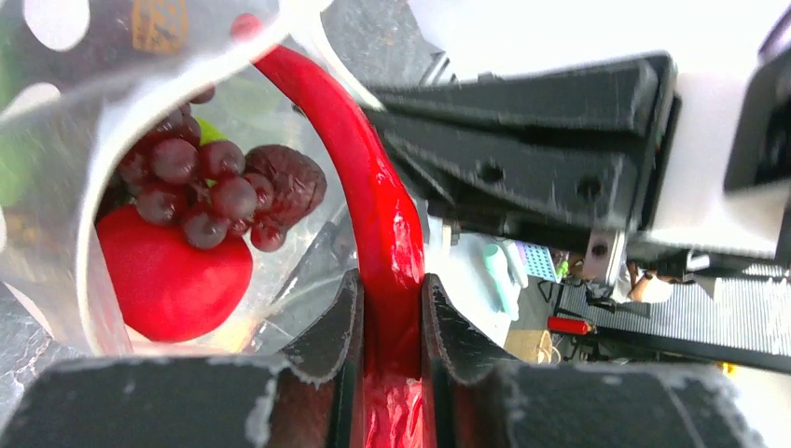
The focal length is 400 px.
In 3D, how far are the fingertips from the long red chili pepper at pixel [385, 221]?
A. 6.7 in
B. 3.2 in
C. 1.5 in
C
